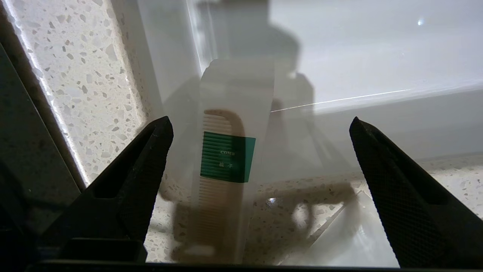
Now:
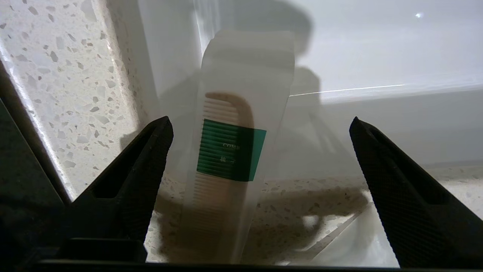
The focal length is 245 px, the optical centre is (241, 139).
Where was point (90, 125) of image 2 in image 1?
[112, 142]
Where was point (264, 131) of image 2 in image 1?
[254, 139]
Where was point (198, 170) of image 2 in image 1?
[201, 175]
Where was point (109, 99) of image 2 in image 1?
[127, 120]
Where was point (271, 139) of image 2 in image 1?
[260, 145]
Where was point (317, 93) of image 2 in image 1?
[311, 104]
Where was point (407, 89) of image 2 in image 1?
[391, 96]
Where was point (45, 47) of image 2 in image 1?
[78, 82]
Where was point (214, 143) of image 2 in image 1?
[213, 151]
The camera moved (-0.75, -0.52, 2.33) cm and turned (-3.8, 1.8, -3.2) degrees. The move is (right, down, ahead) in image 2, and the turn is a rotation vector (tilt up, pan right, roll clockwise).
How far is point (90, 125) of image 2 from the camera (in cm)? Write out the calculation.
Match in image 1: (112, 142)
Lens distortion: small
Without the rotation = (112, 142) rotated by (3.8, -1.8, 3.2) degrees = (102, 118)
Disparity in x = 102 - 90 = 12 px
Pixels from centre = 102 - 241 = -139 px
Depth = (focal length · move right - pixels from centre · move ahead) / disparity = (245 · (-0.75) - (-139) · 2.33) / 12 = (-183.75 - (-323.87)) / 12 = 140.12 / 12 = 11.7 cm
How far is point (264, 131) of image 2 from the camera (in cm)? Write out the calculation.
Match in image 1: (254, 139)
Lens distortion: small
Without the rotation = (254, 139) rotated by (3.8, -1.8, 3.2) degrees = (247, 123)
Disparity in x = 247 - 264 = -17 px
Pixels from centre = 247 - 241 = 6 px
Depth = (focal length · move right - pixels from centre · move ahead) / disparity = (245 · (-0.75) - 6 · 2.33) / (-17) = (-183.75 - 13.98) / (-17) = -197.73 / (-17) = 11.6 cm
